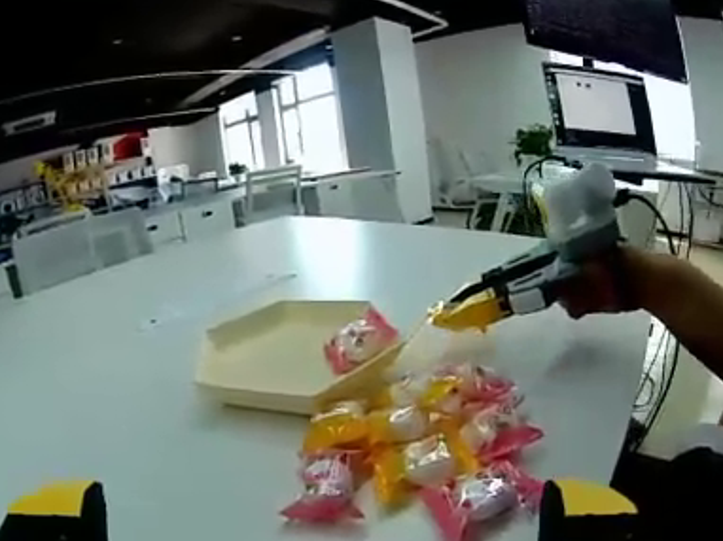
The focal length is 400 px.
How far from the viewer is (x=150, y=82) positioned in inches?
190.80

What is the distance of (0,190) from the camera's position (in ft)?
15.006

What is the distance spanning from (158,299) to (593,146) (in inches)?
40.87

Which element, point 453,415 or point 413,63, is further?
point 413,63

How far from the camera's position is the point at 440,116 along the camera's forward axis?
15.947 ft

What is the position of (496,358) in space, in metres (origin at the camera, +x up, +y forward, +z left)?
(-0.086, 0.378, -0.137)

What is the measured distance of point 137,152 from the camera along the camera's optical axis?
18.298 ft

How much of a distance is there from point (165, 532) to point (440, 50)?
5.500 metres

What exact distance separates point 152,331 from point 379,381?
0.362 m

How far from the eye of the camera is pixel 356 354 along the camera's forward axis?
1.233 feet

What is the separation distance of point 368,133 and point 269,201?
5.927 ft

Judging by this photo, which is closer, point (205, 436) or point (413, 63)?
point (205, 436)

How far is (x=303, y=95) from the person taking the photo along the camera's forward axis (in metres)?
5.428

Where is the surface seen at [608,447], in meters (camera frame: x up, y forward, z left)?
(-0.125, 0.230, -0.185)

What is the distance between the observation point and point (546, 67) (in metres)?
0.825

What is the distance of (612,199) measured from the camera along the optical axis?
0.293 metres

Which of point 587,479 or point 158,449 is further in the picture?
point 158,449
